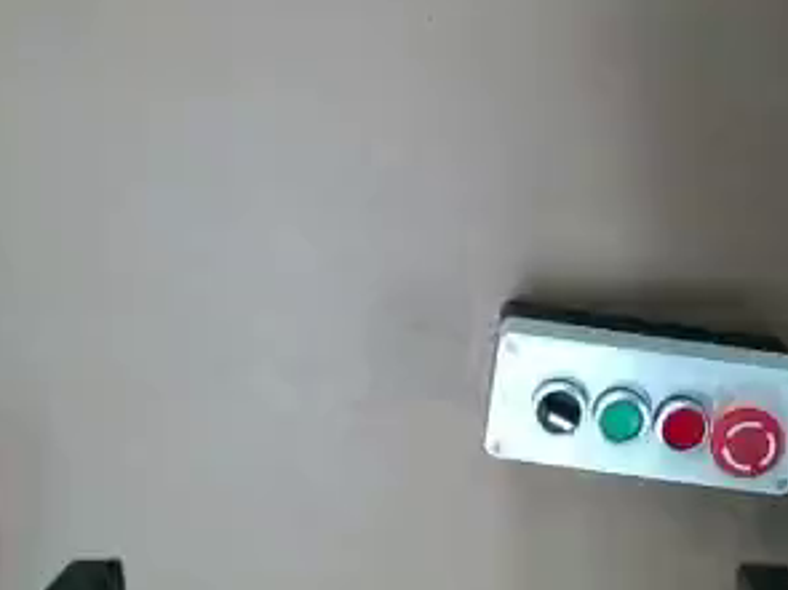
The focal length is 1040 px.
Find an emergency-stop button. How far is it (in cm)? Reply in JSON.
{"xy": [746, 444], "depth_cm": 54.1}
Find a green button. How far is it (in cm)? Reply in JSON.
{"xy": [623, 417], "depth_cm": 54.9}
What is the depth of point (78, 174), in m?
0.60
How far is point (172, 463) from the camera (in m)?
0.64
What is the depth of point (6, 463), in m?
0.64
